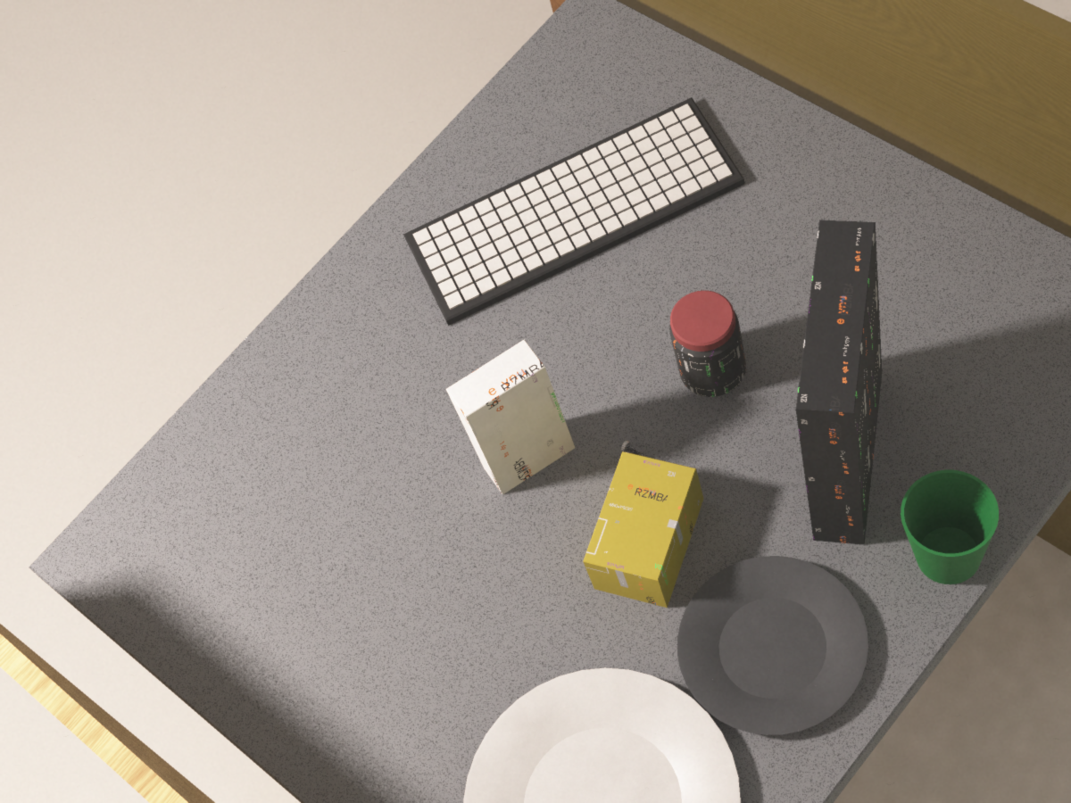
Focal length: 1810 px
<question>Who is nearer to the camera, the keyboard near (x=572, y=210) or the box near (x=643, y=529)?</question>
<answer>The box.</answer>
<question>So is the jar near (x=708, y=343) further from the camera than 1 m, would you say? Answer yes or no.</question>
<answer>Yes.</answer>
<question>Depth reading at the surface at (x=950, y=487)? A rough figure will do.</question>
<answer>1.7 m.</answer>
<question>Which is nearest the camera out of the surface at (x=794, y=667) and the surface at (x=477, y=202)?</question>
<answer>The surface at (x=794, y=667).</answer>
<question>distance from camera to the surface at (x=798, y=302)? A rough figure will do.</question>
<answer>1.9 m.</answer>
